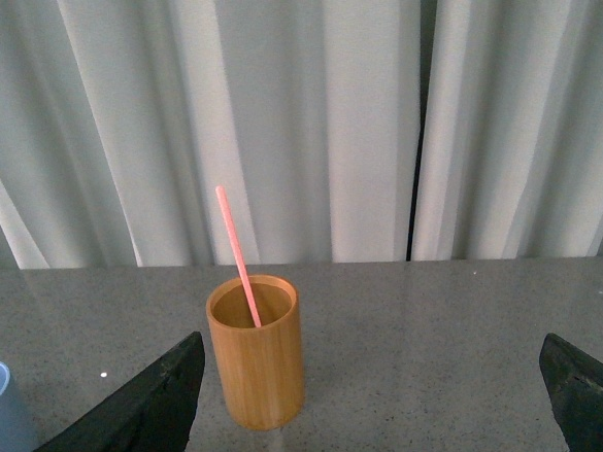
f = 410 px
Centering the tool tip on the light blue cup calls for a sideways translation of 10.6 in left.
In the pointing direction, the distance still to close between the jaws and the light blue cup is 5.4 in.
